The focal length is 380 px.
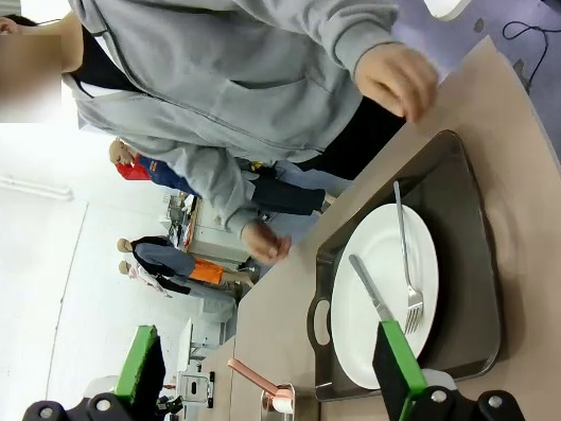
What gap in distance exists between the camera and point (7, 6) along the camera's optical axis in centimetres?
292.2

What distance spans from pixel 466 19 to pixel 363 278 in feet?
5.335

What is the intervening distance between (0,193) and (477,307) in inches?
253.97

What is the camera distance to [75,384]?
422.7 centimetres

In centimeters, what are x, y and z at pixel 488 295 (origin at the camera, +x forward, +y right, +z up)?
(34.8, 21.3, -8.4)

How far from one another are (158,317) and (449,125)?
211.17 inches

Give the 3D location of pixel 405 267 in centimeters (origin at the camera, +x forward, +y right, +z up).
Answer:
(46.5, 15.8, -7.1)

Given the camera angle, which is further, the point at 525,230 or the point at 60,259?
the point at 60,259

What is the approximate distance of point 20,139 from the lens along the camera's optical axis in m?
4.590

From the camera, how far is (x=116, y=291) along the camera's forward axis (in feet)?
16.774

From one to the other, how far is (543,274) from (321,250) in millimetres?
455

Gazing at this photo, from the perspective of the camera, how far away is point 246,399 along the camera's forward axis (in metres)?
1.034

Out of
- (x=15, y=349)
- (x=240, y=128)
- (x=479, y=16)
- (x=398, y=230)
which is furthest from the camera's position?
(x=15, y=349)

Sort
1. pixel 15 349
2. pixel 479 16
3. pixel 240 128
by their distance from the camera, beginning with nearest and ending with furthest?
pixel 240 128
pixel 479 16
pixel 15 349

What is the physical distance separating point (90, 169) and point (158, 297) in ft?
7.096

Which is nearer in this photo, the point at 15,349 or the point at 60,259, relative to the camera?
the point at 15,349

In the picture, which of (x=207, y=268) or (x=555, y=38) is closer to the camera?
(x=555, y=38)

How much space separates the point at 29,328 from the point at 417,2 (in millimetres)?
5589

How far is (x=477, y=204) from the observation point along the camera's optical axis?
375 mm

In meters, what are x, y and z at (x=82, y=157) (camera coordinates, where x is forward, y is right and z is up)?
(5.064, -2.875, 0.801)

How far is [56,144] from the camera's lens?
4.810 metres

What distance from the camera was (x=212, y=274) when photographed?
451.8 cm

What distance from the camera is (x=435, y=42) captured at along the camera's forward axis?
1.780 metres
